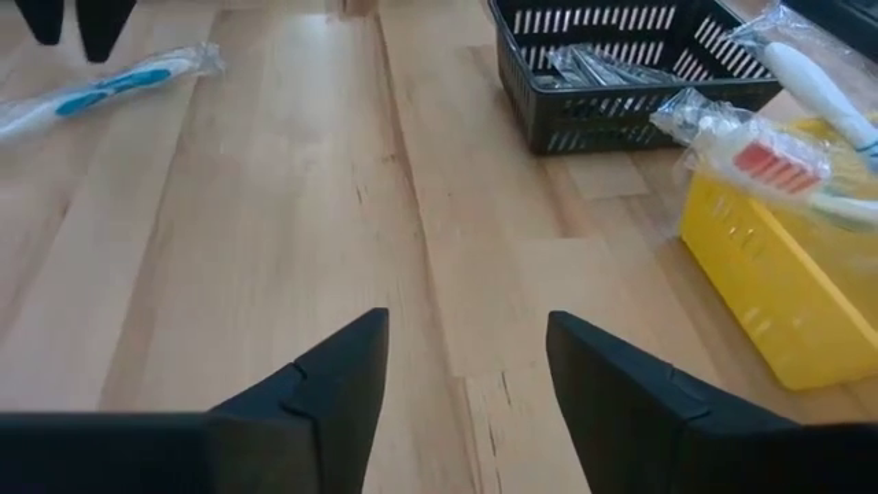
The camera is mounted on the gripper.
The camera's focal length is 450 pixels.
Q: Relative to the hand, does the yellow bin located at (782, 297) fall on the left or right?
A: right
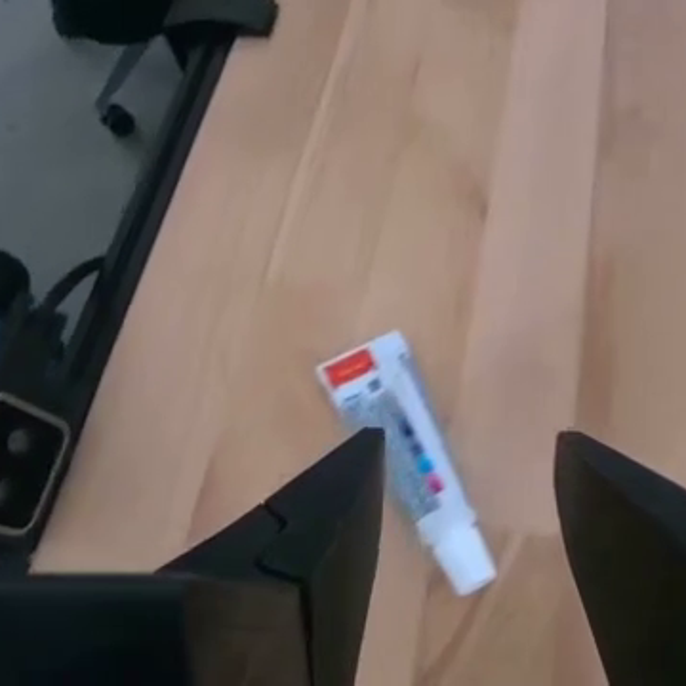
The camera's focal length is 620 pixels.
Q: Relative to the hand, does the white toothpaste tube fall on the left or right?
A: left
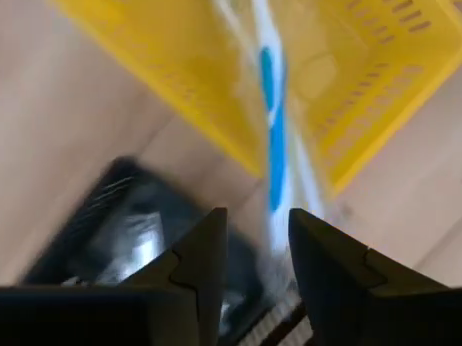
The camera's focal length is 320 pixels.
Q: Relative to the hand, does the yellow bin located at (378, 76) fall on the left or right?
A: right
